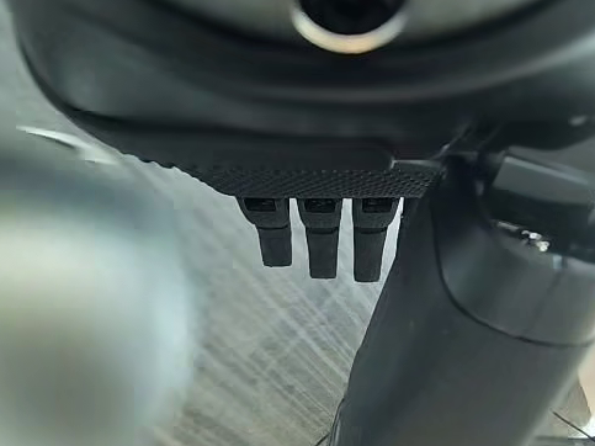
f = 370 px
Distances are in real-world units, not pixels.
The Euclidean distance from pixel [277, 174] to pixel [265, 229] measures 5.8 centimeters.
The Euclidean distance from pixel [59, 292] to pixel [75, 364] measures 2.9 centimeters.
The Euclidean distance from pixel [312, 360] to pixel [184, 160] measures 83.4 centimeters.
